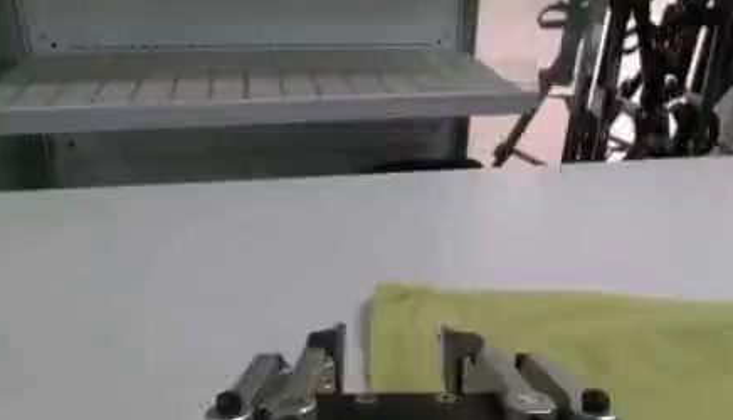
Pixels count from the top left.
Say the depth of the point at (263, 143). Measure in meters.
1.201 meters, roughly.

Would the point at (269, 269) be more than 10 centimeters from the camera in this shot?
Yes.

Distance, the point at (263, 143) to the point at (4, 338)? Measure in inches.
Roughly 37.8 inches in a straight line.

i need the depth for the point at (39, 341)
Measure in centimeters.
It's roughly 26.2 centimeters from the lens.

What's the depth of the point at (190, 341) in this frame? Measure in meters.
0.266 meters or so.

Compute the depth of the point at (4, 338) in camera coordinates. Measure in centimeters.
About 26.3 centimeters.

